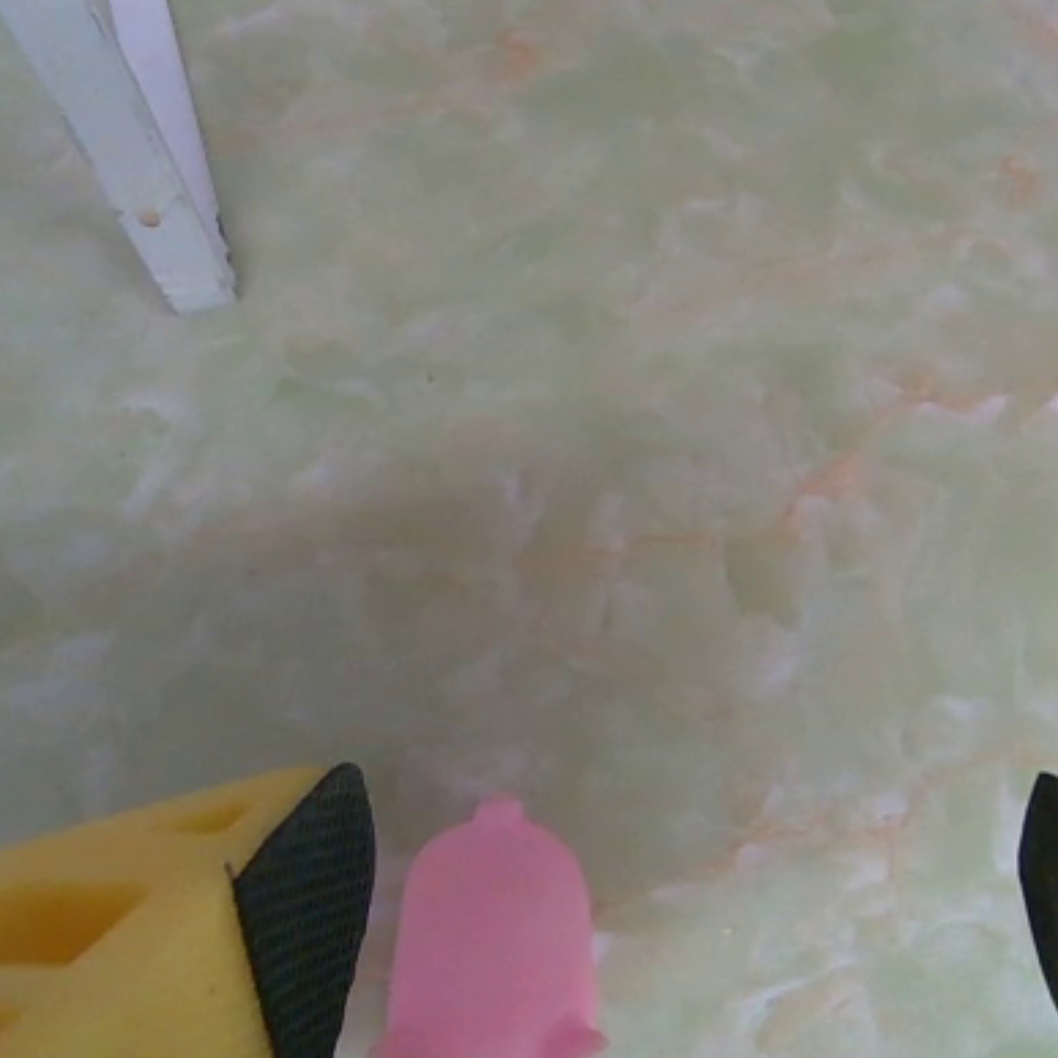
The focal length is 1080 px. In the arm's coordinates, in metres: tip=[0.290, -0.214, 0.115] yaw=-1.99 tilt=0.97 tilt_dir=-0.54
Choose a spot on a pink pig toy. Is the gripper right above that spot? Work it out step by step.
Pink pig toy: pixel (490, 971)
Going straight down, the gripper lands at: (604, 838)
Offset right in the image ≈ -0.017 m
Offset up in the image ≈ -0.021 m
Image right, in the arm's axes = (cos(yaw), sin(yaw)) = (cos(-1.99), sin(-1.99)) = (-0.407, -0.913)
Image up, in the arm's axes = (-sin(yaw), cos(yaw)) = (0.913, -0.407)
Move = offset right × image right + offset up × image up = -0.017 × (-0.407, -0.913) + (-0.021) × (0.913, -0.407) = (-0.012, 0.024) m
Target = tip + move = (0.290, -0.214) + (-0.012, 0.024) = (0.278, -0.190) m
Distance to move = √((-0.012)² + 0.024²) = 0.027 m
Lined up (within 0.02 m)? 0.027 ≥ 0.02, so no
